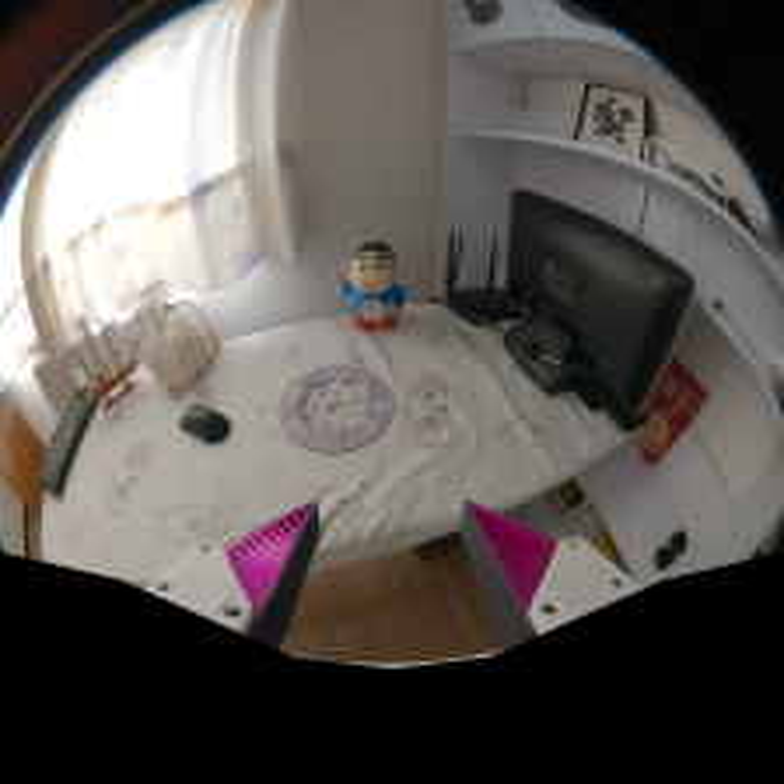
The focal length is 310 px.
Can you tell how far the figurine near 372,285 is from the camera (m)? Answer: about 0.644 m
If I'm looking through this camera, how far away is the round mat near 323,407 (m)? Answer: about 0.574 m
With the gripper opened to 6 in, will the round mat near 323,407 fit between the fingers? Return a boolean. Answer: false
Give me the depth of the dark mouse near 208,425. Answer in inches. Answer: about 19.5 in
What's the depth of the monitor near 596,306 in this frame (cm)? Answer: about 47.2 cm
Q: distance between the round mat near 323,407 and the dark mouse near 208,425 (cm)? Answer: about 22.9 cm
